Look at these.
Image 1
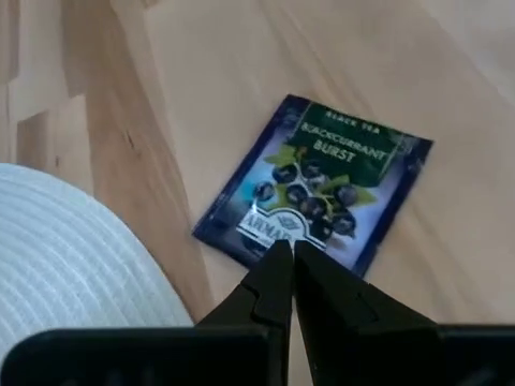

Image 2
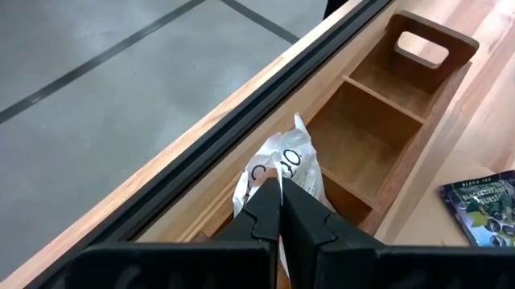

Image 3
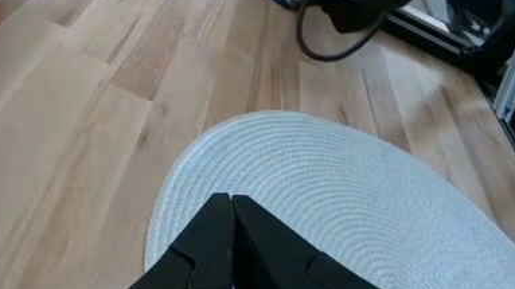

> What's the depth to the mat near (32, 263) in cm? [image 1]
About 15.3cm from the camera.
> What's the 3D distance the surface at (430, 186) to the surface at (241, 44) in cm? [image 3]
Estimated: 23.4cm.
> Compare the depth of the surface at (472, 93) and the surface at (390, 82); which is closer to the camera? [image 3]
The surface at (390, 82) is closer.
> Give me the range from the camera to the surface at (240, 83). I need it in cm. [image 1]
It's roughly 17.1cm from the lens.
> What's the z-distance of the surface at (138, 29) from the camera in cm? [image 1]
Roughly 21.0cm.
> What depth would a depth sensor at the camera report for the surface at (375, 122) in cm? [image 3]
It's about 48.3cm away.
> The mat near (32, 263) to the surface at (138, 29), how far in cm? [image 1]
Close to 14.4cm.
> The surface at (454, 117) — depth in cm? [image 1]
The depth is 13.5cm.
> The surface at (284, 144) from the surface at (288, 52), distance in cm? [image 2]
Around 18.3cm, point to point.
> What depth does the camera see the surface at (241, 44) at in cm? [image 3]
It's about 46.4cm away.
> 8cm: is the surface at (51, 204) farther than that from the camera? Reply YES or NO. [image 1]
YES
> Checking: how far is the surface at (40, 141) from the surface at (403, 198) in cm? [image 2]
Straight line: 148.5cm.
